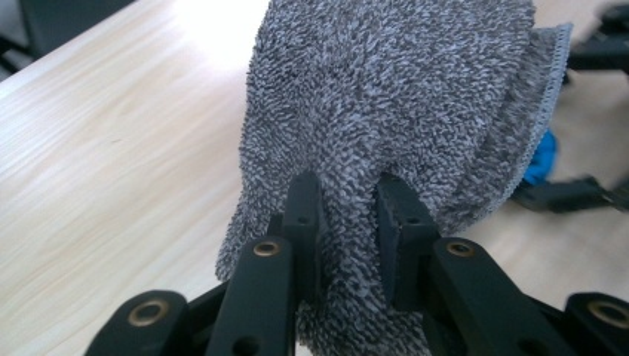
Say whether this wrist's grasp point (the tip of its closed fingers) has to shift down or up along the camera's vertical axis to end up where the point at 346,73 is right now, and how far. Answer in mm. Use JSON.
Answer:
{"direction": "up", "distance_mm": 41}

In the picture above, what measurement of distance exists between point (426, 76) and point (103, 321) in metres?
0.223

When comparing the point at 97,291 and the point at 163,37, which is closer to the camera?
the point at 97,291

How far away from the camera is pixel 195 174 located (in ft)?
0.745

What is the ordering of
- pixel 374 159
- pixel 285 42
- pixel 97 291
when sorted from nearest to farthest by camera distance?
pixel 374 159 → pixel 285 42 → pixel 97 291

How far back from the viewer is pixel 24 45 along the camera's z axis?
0.626 metres

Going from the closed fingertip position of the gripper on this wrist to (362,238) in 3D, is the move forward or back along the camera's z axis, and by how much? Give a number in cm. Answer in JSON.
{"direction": "back", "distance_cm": 2.4}

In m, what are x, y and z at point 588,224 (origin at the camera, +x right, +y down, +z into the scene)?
(0.161, 0.027, 0.188)

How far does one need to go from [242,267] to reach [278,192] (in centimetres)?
4.8

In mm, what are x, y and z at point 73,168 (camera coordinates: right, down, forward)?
(-181, -7, 239)

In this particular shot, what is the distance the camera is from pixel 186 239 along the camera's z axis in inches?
8.24

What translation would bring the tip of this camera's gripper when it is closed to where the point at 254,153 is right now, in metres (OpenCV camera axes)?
(-0.032, -0.017, 0.005)

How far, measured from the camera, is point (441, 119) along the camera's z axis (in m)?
0.097

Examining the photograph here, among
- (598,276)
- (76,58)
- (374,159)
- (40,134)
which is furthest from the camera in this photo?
(76,58)

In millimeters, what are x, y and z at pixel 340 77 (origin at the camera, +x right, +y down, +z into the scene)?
(8, -32, 104)

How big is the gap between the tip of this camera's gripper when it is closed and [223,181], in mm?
131

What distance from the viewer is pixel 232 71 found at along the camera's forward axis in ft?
0.854

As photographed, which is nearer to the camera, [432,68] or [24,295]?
[432,68]

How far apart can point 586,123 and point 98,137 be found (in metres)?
0.351

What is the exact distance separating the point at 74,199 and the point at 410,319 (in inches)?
9.65

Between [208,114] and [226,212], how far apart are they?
0.082 metres

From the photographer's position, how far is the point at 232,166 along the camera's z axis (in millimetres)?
227

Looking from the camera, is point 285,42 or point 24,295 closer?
point 285,42

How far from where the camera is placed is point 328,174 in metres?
0.096

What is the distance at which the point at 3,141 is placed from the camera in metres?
0.256

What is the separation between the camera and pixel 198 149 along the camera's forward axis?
235 mm

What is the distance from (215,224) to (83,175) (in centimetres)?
11.3
